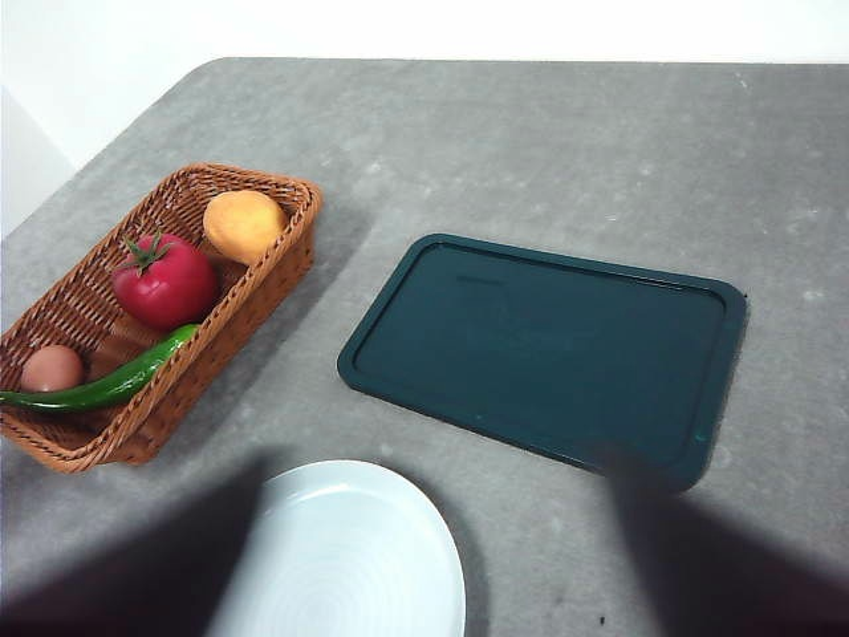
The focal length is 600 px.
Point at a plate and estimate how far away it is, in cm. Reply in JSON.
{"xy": [352, 556], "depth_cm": 36.8}
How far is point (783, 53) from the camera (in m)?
0.571
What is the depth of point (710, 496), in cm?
34.4
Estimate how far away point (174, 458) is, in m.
0.458
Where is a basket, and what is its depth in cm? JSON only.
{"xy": [77, 315], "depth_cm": 53.5}
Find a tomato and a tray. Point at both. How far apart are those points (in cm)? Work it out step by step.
Tomato: at (166, 284), depth: about 48.2 cm
Tray: at (561, 357), depth: about 42.3 cm
Offset in the image plane: about 31.0 cm
Depth offset = 48.2 - 42.3 = 5.9 cm
Total distance = sqrt(offset in the image plane^2 + depth offset^2) = sqrt(31.0^2 + 5.9^2) = 31.6 cm
